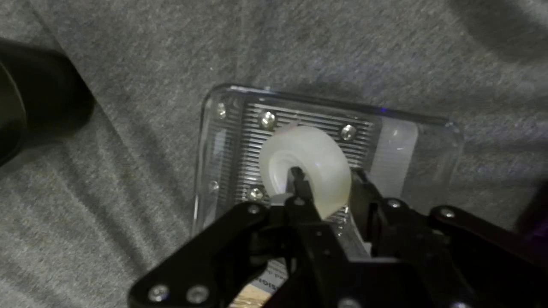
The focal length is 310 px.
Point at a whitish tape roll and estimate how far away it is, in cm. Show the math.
Location: (299, 146)
Edges: (261, 147), (350, 187)
Apparent size = √((350 − 261)² + (187 − 147)²) = 98 px
Real size ≈ 5.7 cm
Distance = focal length × real size / apparent size = 310 × 5.7 / 98 = 18.0 cm
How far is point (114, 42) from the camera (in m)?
0.187
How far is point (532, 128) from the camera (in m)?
0.178
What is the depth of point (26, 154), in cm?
21.6
